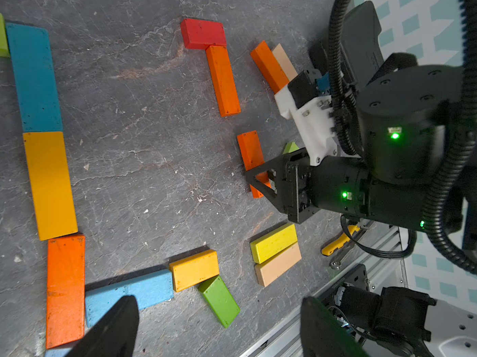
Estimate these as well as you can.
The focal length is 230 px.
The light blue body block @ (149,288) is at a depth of twenty-five centimetres.
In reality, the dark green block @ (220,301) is three centimetres wide.
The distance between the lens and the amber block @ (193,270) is twenty-seven centimetres.
